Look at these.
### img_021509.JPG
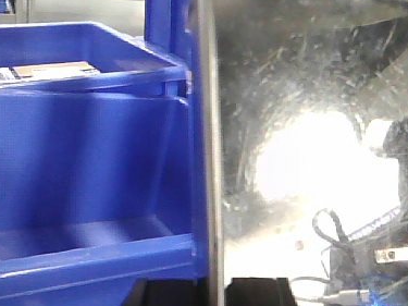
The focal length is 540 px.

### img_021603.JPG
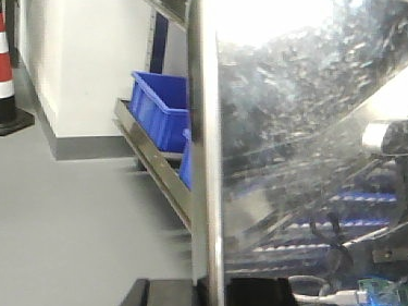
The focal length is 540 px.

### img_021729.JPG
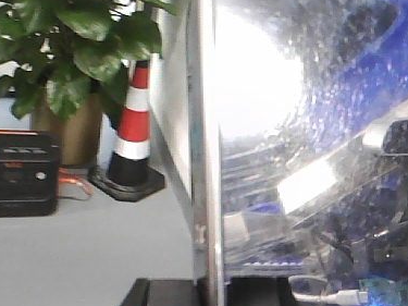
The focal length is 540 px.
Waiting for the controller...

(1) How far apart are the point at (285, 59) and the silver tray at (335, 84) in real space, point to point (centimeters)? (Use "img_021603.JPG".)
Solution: 2.1 cm
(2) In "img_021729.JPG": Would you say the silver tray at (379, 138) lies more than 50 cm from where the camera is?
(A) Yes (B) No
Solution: (B) No
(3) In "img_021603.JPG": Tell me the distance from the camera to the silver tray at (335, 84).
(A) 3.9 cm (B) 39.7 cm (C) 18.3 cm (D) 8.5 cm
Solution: (C) 18.3 cm
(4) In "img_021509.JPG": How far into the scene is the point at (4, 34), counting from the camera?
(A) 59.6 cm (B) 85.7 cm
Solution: (B) 85.7 cm
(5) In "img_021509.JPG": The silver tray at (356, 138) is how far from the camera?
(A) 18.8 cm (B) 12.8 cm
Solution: (A) 18.8 cm
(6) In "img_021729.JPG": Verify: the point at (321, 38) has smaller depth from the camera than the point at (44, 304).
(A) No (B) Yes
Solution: (B) Yes
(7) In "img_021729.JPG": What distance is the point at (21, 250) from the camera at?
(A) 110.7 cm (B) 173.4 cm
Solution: (B) 173.4 cm
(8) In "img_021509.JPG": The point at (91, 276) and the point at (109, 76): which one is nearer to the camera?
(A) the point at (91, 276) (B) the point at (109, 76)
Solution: (A) the point at (91, 276)
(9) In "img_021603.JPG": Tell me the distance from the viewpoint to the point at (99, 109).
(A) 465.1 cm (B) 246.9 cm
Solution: (B) 246.9 cm
